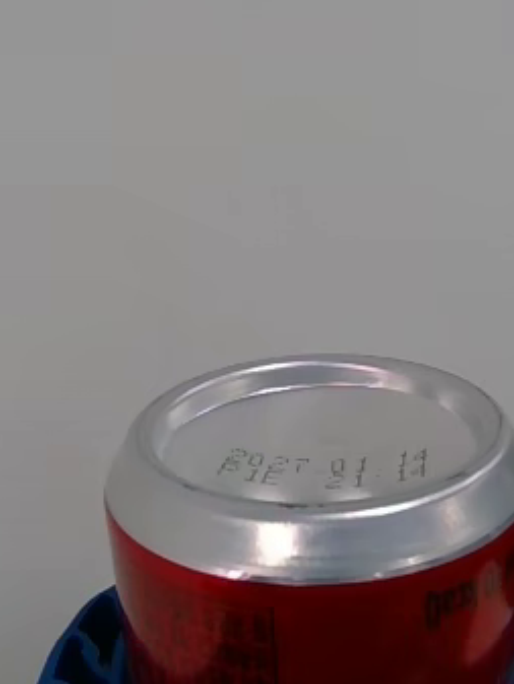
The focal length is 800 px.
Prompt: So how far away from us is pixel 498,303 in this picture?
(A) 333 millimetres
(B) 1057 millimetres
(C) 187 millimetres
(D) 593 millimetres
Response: A

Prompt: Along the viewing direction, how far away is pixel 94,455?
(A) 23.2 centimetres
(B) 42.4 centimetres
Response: A

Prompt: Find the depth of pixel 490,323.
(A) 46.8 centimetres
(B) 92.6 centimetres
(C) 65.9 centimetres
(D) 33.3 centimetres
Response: D

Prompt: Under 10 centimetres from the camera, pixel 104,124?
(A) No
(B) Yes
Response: A

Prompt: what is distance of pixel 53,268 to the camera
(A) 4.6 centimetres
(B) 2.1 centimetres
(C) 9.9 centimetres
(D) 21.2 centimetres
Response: D

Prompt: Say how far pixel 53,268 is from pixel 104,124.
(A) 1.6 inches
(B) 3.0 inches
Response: A

